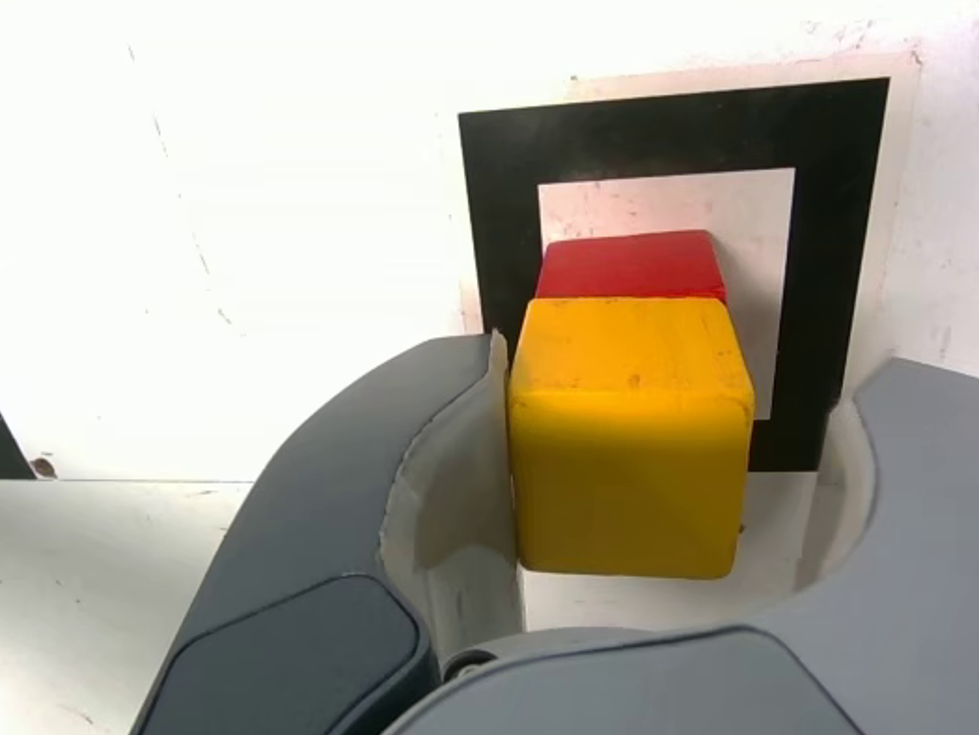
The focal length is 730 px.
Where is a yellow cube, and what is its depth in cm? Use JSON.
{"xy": [629, 394], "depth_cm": 11.6}
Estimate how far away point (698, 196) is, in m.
0.177
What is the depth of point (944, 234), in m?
0.174
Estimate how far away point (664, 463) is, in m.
0.117
